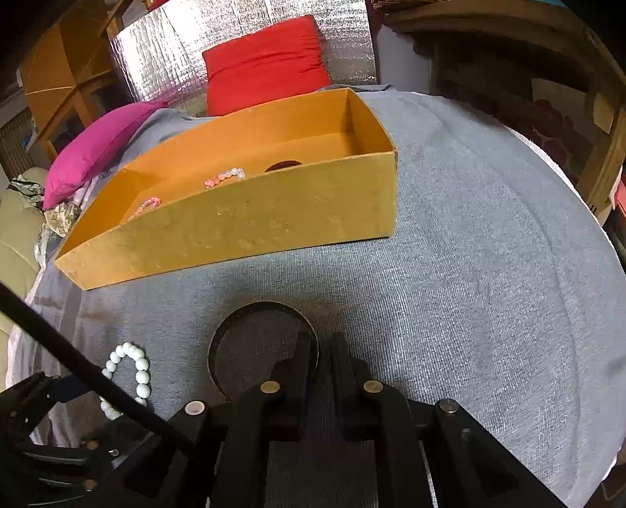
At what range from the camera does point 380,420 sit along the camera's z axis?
0.06 meters

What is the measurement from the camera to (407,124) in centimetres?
27.7

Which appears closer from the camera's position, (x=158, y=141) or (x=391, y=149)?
(x=391, y=149)

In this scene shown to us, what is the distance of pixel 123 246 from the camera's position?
154 mm

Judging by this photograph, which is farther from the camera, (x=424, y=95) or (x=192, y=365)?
(x=424, y=95)

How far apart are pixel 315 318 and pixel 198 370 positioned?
76mm

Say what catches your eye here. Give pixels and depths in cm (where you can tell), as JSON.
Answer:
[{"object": "box", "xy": [251, 227], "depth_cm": 14.7}, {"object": "magenta cushion", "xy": [100, 143]}, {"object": "dark ring", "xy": [284, 165]}, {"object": "dark bangle", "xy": [262, 314]}, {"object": "red cushion", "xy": [267, 64]}]

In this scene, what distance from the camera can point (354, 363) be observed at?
0.09 m

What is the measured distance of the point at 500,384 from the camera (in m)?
0.08

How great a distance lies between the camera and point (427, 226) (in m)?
0.16

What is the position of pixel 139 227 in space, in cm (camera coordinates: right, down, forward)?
(-12.2, -2.2, 14.1)

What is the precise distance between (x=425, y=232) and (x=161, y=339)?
0.649ft

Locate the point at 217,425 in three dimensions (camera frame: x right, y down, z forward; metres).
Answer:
(-0.030, 0.052, 0.057)

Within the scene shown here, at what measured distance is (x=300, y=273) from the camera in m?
0.15

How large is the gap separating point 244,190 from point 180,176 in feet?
0.86

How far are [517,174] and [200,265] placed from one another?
32.5 cm

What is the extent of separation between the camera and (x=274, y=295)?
145mm

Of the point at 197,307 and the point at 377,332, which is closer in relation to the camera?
the point at 377,332
